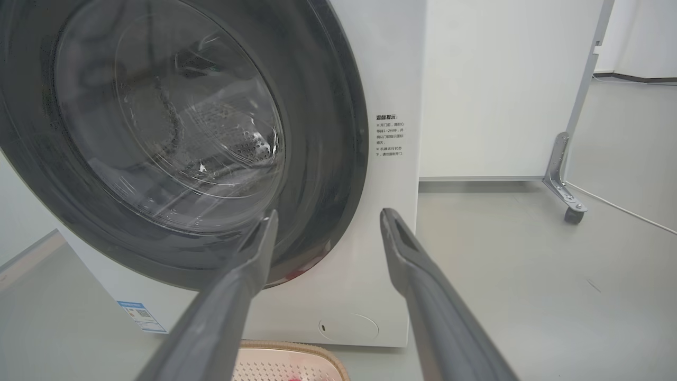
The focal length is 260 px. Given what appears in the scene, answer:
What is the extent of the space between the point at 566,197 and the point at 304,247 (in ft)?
3.136

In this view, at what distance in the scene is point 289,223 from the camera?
37.2cm

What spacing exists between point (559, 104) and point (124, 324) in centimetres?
145.8

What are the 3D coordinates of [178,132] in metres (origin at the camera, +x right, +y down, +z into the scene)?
(-0.234, -0.114, 0.377)

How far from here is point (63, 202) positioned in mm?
378

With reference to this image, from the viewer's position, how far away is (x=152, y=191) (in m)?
0.409

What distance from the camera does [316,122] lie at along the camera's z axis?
292 millimetres

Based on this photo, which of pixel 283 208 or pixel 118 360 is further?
pixel 118 360

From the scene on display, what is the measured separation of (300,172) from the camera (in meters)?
0.332

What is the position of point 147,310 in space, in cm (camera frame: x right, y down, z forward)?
(-39.7, 21.1, 52.8)

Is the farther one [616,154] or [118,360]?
[616,154]

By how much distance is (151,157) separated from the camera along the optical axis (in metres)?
0.399

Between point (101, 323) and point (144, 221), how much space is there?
0.547 meters

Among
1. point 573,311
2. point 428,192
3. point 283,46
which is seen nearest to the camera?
point 283,46

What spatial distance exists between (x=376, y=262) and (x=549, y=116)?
33.48 inches

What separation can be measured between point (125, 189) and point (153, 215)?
0.184 feet

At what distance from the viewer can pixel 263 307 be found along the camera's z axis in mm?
488

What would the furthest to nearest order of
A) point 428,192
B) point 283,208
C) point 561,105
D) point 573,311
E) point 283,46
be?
point 428,192 > point 561,105 > point 573,311 > point 283,208 > point 283,46

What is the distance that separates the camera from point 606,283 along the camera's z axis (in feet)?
2.060

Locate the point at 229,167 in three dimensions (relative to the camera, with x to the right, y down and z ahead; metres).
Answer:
(-0.166, -0.065, 0.397)

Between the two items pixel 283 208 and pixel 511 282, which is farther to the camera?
pixel 511 282

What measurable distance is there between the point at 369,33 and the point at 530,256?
785 millimetres

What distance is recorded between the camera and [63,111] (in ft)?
1.100
